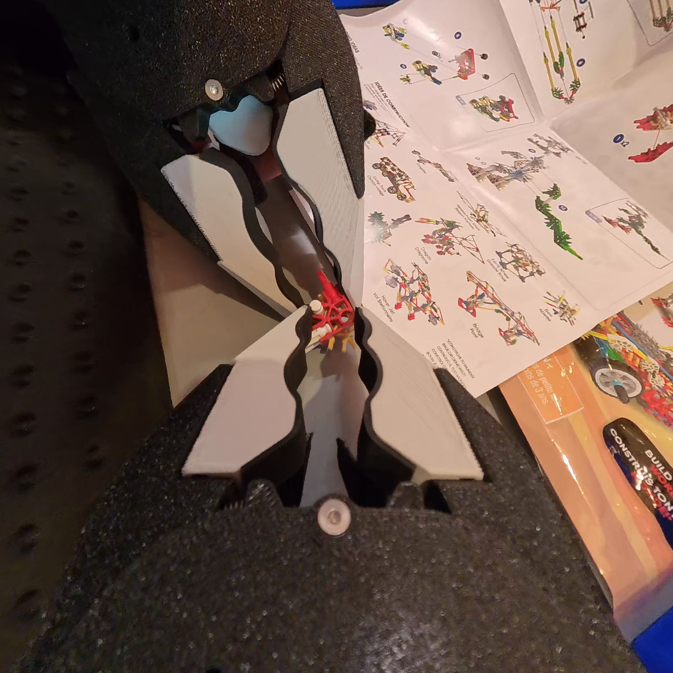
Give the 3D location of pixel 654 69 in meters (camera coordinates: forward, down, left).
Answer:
(0.246, -0.233, -0.277)

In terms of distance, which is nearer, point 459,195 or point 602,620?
point 602,620

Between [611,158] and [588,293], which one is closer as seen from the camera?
[588,293]

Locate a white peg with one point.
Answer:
[316, 306]

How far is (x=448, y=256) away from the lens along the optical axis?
0.19 m

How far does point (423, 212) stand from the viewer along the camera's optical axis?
0.20 metres

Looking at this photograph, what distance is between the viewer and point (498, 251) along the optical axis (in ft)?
0.65

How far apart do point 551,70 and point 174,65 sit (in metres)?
0.38

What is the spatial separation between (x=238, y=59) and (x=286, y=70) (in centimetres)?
1.6

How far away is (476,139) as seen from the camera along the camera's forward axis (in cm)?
26.3

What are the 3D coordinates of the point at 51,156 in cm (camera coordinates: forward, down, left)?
(16.9, -10.8, 17.1)

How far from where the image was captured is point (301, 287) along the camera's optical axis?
0.608 feet

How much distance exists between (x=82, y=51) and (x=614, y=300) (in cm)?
29.3

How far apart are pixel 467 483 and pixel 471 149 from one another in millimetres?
294

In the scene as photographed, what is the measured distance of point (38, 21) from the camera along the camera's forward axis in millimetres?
208

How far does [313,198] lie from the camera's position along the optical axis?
0.398ft

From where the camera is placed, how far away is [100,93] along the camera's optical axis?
0.10m

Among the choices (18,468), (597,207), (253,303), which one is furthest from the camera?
(597,207)
